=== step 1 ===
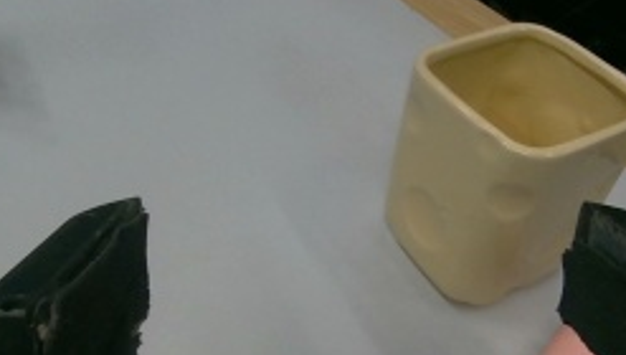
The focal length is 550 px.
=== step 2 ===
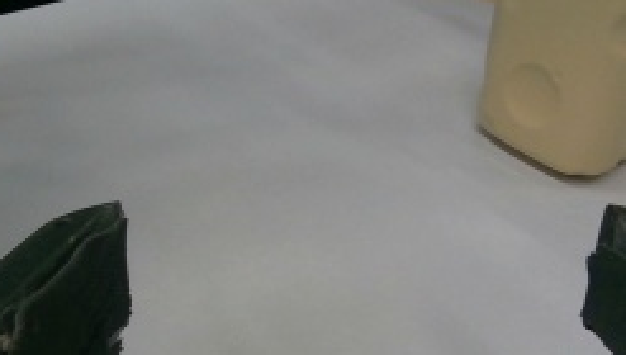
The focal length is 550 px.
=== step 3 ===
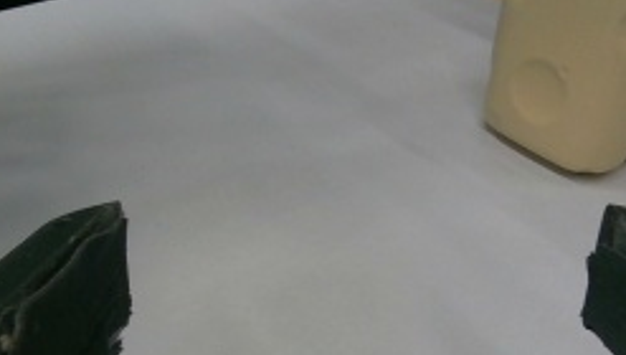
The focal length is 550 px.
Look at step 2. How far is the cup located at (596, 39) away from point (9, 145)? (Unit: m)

~0.328 m

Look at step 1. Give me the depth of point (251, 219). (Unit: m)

Maybe 0.318 m.

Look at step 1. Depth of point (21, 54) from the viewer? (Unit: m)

The depth is 0.427 m.

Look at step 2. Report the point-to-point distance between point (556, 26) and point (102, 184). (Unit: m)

Roughly 0.244 m.

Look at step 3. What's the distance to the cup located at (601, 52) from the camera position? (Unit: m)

Somewhere near 0.245 m.

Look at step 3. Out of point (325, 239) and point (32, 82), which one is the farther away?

I think point (32, 82).

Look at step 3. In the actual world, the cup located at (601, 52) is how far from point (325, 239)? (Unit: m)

It comes to 0.147 m.

